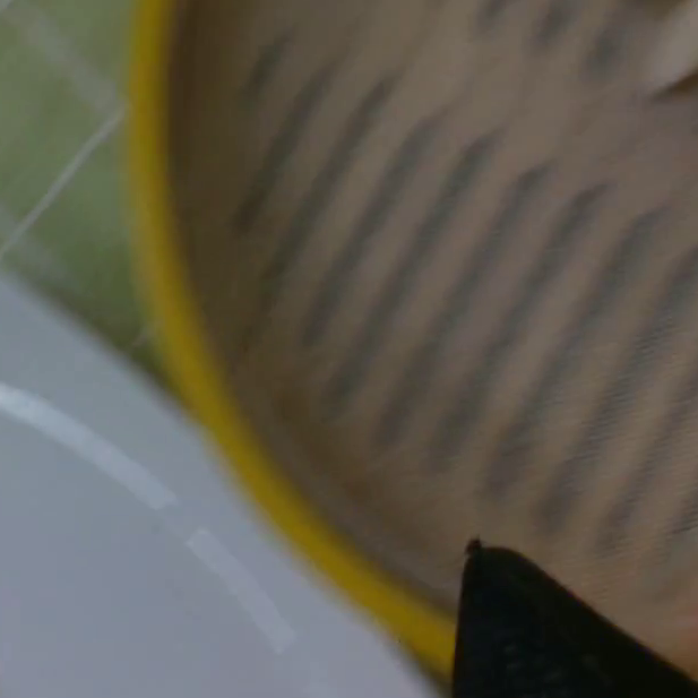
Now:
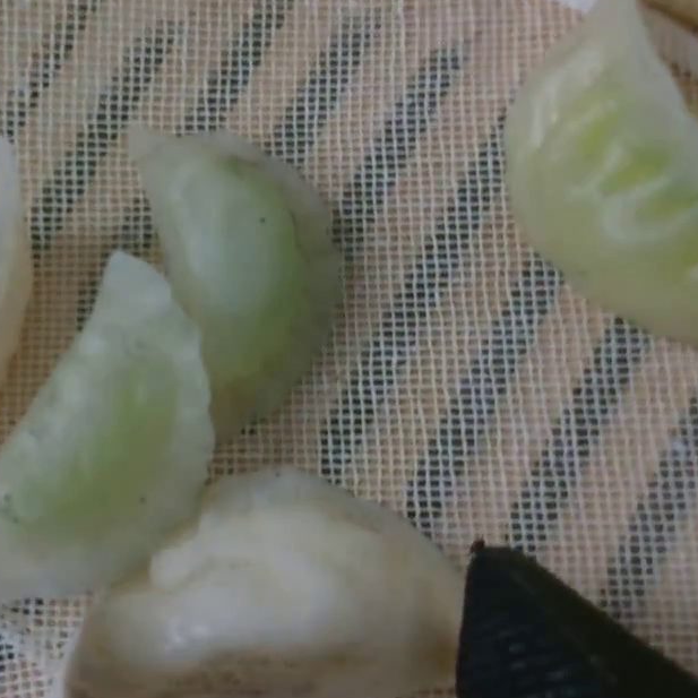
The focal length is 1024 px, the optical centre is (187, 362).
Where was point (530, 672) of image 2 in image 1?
on the gripper
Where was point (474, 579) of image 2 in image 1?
on the gripper
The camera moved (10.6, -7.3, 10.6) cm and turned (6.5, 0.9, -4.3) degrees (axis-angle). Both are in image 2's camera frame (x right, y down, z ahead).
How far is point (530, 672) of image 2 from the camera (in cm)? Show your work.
Match in image 1: it moves with the camera, so can't triangulate
Depth by eye ≈ 9.7 cm
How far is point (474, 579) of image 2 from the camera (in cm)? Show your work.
Match in image 1: it moves with the camera, so can't triangulate
Depth by eye ≈ 11.1 cm
